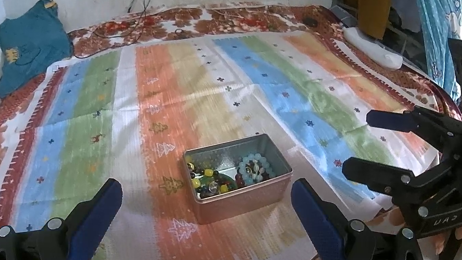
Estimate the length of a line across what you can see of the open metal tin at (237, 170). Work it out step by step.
Physical span ≈ 11.2 cm
Endpoints: (230, 141), (248, 212)
Span in the image = √((248 − 230)² + (212 − 141)²) = 73 px
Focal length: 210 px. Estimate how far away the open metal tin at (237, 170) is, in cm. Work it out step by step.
Depth = focal length × physical span / span in the image = 210 × 11.2 / 73 = 32.2 cm
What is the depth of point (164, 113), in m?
0.477
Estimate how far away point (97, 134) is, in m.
0.420
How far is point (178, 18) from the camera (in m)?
0.962
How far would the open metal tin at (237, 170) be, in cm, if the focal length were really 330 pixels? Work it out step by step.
Depth = focal length × physical span / span in the image = 330 × 11.2 / 73 = 50.6 cm
